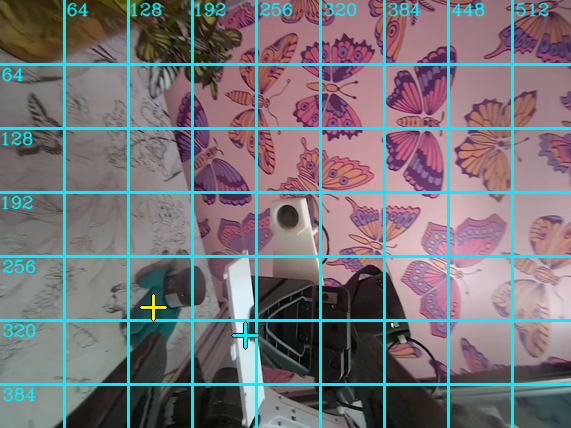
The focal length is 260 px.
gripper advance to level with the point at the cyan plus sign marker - 4.8 cm
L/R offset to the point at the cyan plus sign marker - 1.1 cm left
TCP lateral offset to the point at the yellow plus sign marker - 18.0 cm left
